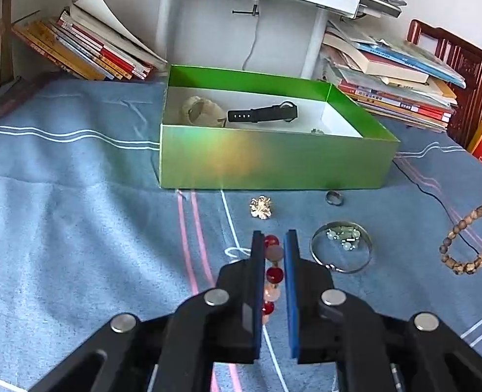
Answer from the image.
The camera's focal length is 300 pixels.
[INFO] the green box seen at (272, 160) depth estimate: 30.7 cm
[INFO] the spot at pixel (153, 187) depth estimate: 30.7 cm
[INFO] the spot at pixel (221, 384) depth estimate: 16.7 cm
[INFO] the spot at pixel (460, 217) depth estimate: 34.8 cm
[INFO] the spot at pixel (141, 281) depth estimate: 22.0 cm
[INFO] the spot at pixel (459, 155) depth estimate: 52.3 cm
